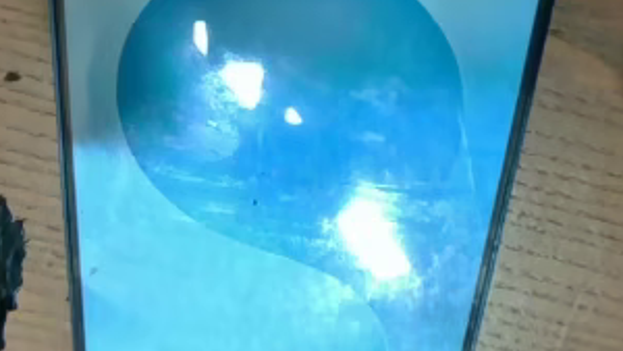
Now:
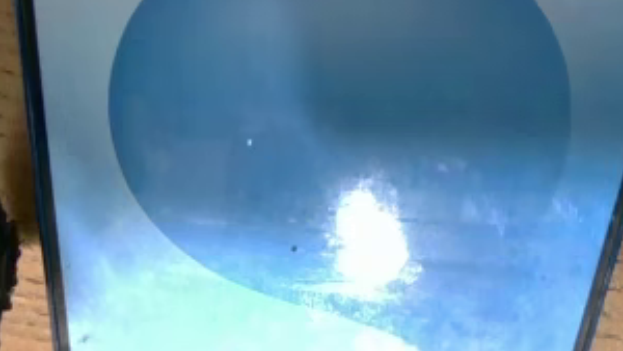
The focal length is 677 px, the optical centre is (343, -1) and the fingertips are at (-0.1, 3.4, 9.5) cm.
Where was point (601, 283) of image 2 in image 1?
[493, 238]
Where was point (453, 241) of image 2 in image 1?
[377, 200]
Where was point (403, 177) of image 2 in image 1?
[338, 149]
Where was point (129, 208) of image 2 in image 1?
[130, 167]
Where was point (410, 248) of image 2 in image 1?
[344, 205]
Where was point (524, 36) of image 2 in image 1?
[425, 43]
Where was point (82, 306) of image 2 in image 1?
[92, 244]
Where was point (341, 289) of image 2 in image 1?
[292, 236]
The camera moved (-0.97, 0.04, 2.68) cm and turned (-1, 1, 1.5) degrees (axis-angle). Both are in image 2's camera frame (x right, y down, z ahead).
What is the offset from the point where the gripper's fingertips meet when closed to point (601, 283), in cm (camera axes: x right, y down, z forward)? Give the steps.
In image 1: (493, 238)
Lens distortion: small
Without the rotation = (493, 238) rotated by (1, -1, -1.5) degrees = (486, 220)
Parallax in x = 486 − 601 = -115 px
Pixels from centre = 486 − 343 = 143 px
Depth = (focal length × move right − pixels from centre × move ahead) / parallax = (677 × (-0.97) − 143 × 2.68) / (-115) = (-656.69 − 383.24) / (-115) = -1039.93 / (-115) = 9.0 cm
Right of the camera = (x − centre x) × depth / focal length = (601 − 343) × 9.0 / 677 = 3.4 cm
Down from the camera = (y − centre y) × depth / focal length = (283 − (-1)) × 9.0 / 677 = 3.8 cm
From the fingertips = (right, down, depth) − fingertips = (3.4, 3.8, 9.0) − (-0.1, 3.4, 9.5) = (3.5, 0.4, -0.5) cm
Between the fingers? maybe
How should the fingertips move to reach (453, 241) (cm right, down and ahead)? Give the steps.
In image 1: (377, 200)
Lens distortion: small
Without the rotation = (377, 200) rotated by (1, -1, -1.5) degrees = (370, 186)
Parallax in x = 370 − 453 = -83 px
Pixels from centre = 370 − 343 = 27 px
Depth = (focal length × move right − pixels from centre × move ahead) / parallax = (677 × (-0.97) − 27 × 2.68) / (-83) = (-656.69 − 72.36) / (-83) = -729.05 / (-83) = 8.8 cm
Right of the camera = (x − centre x) × depth / focal length = (453 − 343) × 8.8 / 677 = 1.4 cm
Down from the camera = (y − centre y) × depth / focal length = (241 − (-1)) × 8.8 / 677 = 3.1 cm
From the fingertips = (right, down, depth) − fingertips = (1.4, 3.1, 8.8) − (-0.1, 3.4, 9.5) = (1.5, -0.3, -0.7) cm
Between the fingers? yes
